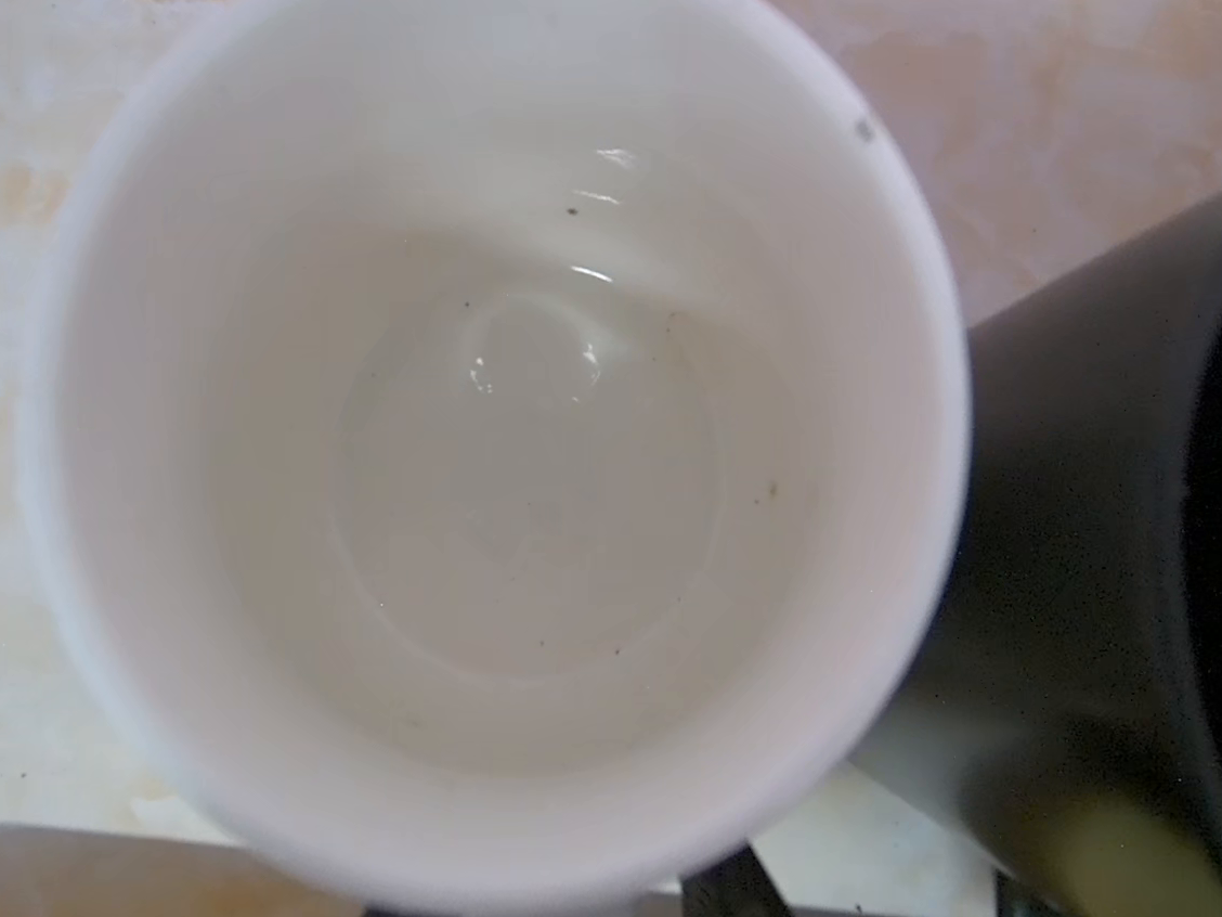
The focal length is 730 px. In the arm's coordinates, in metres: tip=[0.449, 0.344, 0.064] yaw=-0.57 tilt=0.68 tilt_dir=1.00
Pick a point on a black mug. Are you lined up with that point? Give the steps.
Black mug: pixel (1193, 806)
Going straight down, the gripper lands at: (559, 759)
Gap right in the image: about 0.045 m
Gap up in the image: about 0.016 m, ignoring height (the point only appears below the landing spot because of the viewpoint)
Image right, in the arm's axes = (cos(yaw), sin(yaw)) = (cos(-0.57), sin(-0.57)) = (0.842, -0.540)
Image up, in the arm's axes = (-sin(yaw), cos(yaw)) = (0.540, 0.842)
Move = gap right * image right + gap up * image up = 0.045 * (0.842, -0.540) + 0.016 * (0.540, 0.842) = (0.047, -0.011) m
Target = tip + move = (0.449, 0.344) + (0.047, -0.011) = (0.496, 0.333) m
Length of the move = sqrt(0.047^2 + (-0.011)^2) = 0.048 m
Lined up (within 0.02 m)? 0.048 >= 0.02, so no
